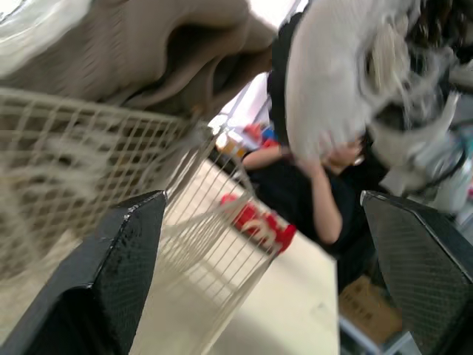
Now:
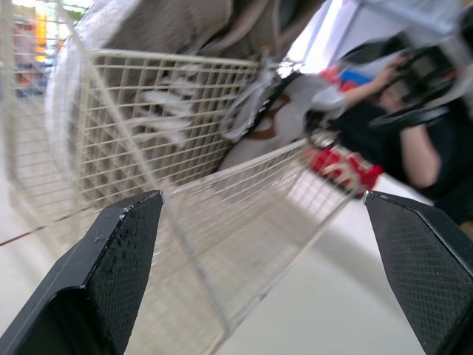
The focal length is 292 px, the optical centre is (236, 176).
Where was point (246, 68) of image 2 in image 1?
[175, 124]
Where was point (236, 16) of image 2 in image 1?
[168, 75]
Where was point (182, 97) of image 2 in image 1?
[99, 148]
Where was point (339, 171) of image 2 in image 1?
[255, 229]
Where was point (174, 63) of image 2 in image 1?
[93, 112]
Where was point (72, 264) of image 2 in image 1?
on the gripper
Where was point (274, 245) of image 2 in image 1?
[188, 317]
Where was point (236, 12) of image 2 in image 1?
[170, 69]
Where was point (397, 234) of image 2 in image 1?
on the gripper
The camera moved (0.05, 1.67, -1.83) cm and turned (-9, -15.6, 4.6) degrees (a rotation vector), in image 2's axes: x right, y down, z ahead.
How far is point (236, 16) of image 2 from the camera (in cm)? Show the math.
Match in image 1: (168, 75)
Lens distortion: small
Corrected for the turn = (168, 75) rotated by (9, 15.6, -4.6) degrees = (237, 27)
Parallax in y = 27 − 16 = 11 px
Pixels from centre = 27 − 176 = -149 px
Depth = (focal length × move down − pixels from centre × move ahead) / parallax = (292 × 1.67 − (-149) × (-1.83)) / 11 = (487.64 − 272.67) / 11 = 214.97 / 11 = 19.5 cm
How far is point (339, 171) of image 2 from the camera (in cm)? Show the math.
Match in image 1: (255, 229)
Lens distortion: small
Corrected for the turn = (255, 229) rotated by (9, 15.6, -4.6) degrees = (340, 179)
Parallax in y = 179 − 171 = 8 px, too small to triangulate
Depth by eye ≈ 52.3 cm
